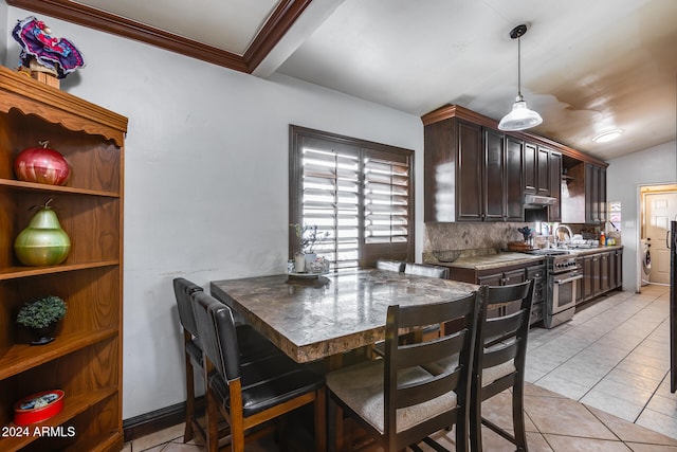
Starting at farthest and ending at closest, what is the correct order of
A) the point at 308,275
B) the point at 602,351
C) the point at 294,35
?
the point at 602,351 > the point at 308,275 > the point at 294,35

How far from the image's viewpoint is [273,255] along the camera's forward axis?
2.38 meters

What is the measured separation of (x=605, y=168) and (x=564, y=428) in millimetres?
6158

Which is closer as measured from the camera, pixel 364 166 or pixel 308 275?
pixel 308 275

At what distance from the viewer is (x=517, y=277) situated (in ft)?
11.3

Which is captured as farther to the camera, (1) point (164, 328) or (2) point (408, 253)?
(2) point (408, 253)

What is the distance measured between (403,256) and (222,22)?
2.47 m

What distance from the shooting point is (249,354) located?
1.61 meters

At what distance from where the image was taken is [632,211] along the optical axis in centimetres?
579

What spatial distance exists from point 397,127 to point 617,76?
2.26 meters

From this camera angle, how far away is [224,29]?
192 centimetres

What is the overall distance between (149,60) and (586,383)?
13.0 feet

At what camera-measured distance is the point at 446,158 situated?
3285 millimetres

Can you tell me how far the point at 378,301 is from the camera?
5.03ft

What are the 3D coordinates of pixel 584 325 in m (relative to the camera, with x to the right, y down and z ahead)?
(3.12, 1.26, 3.90)

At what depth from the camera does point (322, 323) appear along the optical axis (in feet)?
3.92

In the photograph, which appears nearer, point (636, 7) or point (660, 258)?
point (636, 7)

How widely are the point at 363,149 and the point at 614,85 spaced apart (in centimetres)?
283

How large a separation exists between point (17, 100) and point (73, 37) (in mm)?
726

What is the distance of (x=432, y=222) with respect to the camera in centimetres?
350

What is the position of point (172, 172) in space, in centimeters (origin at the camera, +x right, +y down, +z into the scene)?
(-106, -35, 198)

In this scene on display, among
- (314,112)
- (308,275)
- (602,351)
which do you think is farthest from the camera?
(602,351)

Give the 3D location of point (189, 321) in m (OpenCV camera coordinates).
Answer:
(-0.75, 0.48, 1.54)
